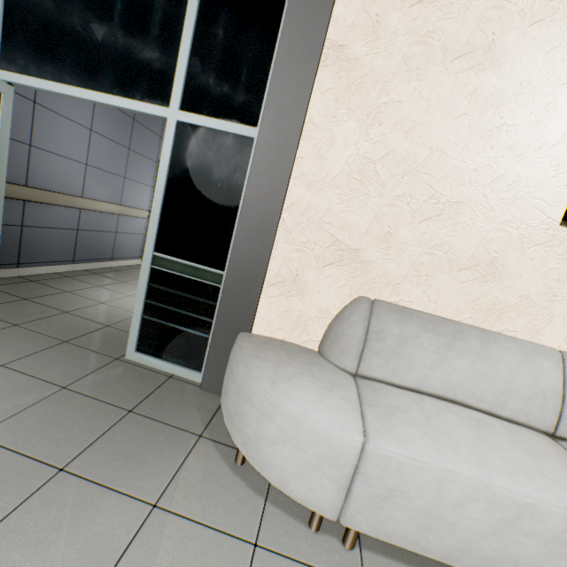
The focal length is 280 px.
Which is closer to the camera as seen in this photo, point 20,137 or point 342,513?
point 342,513

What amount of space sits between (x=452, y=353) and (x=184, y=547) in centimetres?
173

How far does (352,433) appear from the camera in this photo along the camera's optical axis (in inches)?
50.4

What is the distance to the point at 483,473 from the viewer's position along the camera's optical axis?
1.22 meters

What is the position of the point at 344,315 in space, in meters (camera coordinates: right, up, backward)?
(0.41, -0.22, -1.94)

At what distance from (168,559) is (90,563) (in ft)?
0.92

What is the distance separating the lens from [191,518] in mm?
1319

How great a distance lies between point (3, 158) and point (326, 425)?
10.9 ft

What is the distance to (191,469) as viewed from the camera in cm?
157

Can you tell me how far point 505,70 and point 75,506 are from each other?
3.28 meters

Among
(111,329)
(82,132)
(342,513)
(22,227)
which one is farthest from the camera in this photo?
(82,132)

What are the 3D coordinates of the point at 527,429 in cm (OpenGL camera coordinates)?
(146, -87, -170)

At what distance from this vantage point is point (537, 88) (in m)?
1.74

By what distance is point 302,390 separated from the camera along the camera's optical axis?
146 cm

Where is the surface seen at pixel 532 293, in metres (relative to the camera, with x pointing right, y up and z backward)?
(1.66, -0.07, -1.89)

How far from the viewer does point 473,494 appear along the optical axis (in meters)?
1.19

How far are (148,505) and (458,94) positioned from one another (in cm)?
288

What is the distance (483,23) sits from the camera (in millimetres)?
1735

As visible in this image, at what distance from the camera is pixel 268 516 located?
4.66ft

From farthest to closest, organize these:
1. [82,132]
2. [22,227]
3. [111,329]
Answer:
1. [82,132]
2. [22,227]
3. [111,329]

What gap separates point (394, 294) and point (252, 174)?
4.35ft

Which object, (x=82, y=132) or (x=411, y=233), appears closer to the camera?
(x=411, y=233)

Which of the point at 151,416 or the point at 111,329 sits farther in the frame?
the point at 111,329
